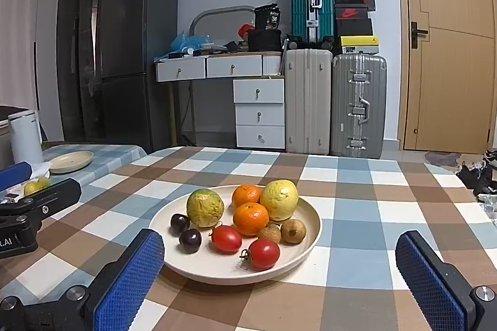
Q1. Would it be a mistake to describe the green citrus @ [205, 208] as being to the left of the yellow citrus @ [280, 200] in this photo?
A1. no

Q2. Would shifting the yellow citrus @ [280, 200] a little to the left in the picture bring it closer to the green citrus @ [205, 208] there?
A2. yes

